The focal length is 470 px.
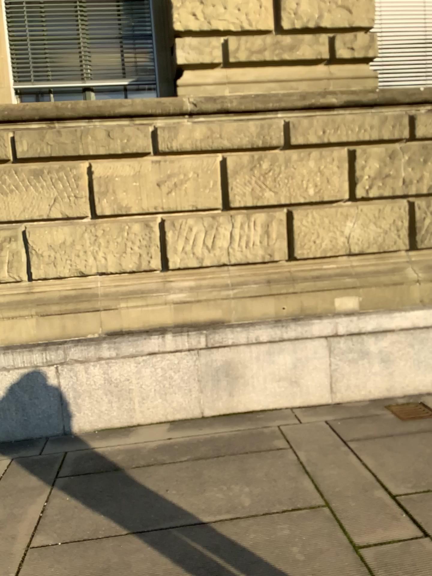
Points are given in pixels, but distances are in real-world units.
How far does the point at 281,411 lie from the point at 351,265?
1.49 meters

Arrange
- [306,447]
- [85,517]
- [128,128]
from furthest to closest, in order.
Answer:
[128,128] → [306,447] → [85,517]

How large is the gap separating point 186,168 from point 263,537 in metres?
2.91

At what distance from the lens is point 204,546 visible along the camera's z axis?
239cm

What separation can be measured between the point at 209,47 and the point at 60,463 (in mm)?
3606

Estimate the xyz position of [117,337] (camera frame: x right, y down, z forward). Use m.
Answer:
(-0.85, 0.48, 4.09)

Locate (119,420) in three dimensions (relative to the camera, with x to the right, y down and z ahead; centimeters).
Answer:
(-83, 120, 409)

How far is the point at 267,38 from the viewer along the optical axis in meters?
4.20

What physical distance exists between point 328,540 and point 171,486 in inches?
41.5

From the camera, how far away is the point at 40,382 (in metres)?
3.93

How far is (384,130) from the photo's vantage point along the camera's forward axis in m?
4.23

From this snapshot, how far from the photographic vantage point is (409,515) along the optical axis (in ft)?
8.43

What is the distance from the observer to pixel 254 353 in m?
4.16

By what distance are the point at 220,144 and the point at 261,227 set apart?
812 millimetres

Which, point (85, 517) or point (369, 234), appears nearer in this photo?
point (85, 517)

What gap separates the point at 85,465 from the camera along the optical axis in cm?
337

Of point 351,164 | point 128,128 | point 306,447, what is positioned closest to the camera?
point 306,447

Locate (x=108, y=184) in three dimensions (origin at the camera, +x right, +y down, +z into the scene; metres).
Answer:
(-0.92, -0.83, 4.08)

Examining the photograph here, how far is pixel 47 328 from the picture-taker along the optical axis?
159 inches

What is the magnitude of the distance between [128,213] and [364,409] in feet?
8.68

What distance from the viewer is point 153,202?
4.16 m

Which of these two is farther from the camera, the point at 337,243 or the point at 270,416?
the point at 337,243
